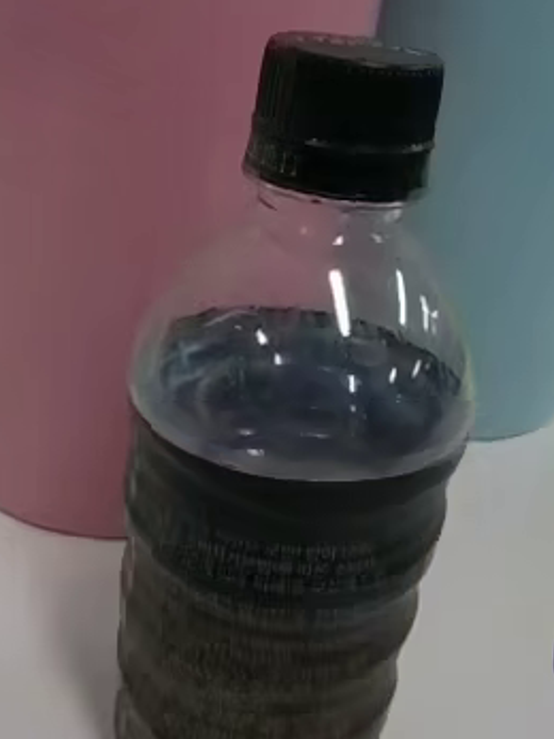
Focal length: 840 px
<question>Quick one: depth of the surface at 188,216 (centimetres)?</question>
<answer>Approx. 24 cm.</answer>
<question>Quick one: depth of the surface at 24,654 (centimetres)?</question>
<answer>Approx. 25 cm.</answer>
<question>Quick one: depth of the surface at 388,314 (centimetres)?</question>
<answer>Approx. 15 cm.</answer>
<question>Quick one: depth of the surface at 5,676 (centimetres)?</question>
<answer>Approx. 24 cm.</answer>
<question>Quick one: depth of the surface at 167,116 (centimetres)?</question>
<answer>Approx. 22 cm.</answer>
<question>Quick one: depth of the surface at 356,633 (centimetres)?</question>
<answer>Approx. 16 cm.</answer>
